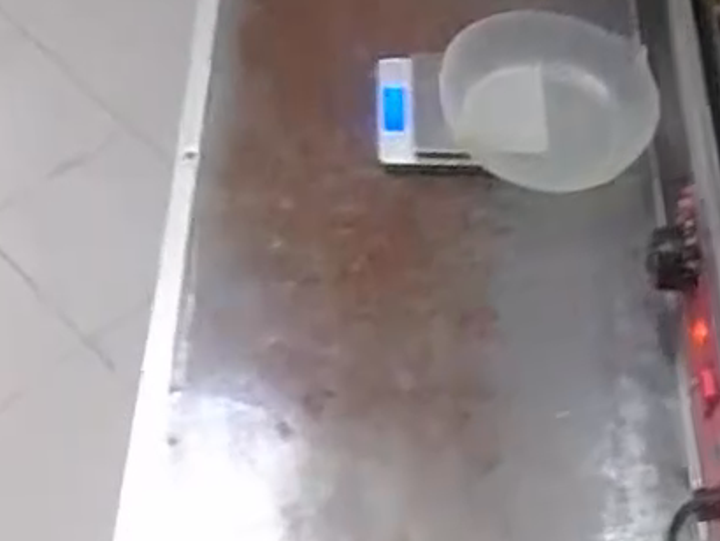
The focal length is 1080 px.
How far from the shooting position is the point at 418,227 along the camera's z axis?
77.2 cm

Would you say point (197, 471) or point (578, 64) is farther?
point (578, 64)

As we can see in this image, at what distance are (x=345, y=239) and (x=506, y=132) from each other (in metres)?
0.14

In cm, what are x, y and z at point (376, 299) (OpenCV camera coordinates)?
(1.2, 2.0, 74.6)

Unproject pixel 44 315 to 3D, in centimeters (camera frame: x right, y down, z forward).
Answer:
(-47.6, 7.1, 171.2)

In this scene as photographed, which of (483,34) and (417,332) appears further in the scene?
(483,34)

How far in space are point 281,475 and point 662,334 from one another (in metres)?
0.27

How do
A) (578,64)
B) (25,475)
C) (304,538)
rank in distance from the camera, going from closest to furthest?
(304,538) → (578,64) → (25,475)

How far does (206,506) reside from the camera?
65.9 cm

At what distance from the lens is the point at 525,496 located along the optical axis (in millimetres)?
658

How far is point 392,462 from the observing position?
678 millimetres

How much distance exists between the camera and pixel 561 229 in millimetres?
755

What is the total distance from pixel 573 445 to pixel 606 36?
309 mm

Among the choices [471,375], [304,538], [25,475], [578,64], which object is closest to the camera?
[304,538]

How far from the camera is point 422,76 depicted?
0.82 m

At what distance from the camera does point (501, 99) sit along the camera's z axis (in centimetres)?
80.3

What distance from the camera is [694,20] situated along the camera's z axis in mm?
742

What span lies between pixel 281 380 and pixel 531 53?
0.31 meters

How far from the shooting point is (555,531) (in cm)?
64.4

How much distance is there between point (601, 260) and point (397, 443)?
0.645ft

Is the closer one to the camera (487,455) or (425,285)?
(487,455)

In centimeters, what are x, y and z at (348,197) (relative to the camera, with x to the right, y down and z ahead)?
(-0.7, -5.1, 78.7)

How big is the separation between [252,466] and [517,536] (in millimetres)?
170
